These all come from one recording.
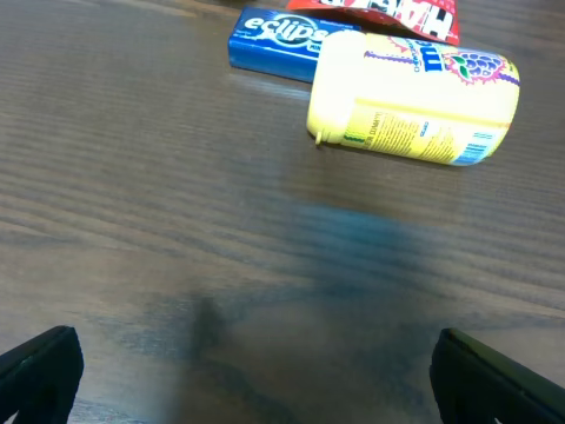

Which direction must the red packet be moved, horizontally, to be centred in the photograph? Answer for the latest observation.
left
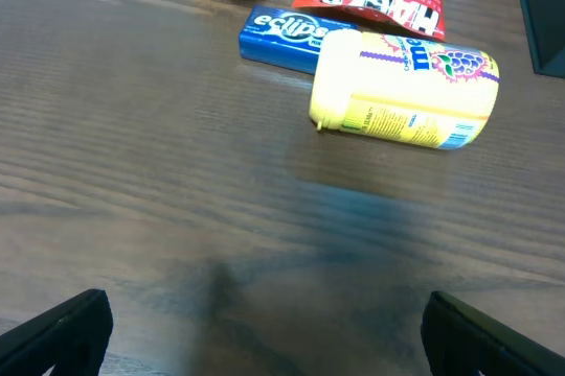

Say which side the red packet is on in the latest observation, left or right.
right
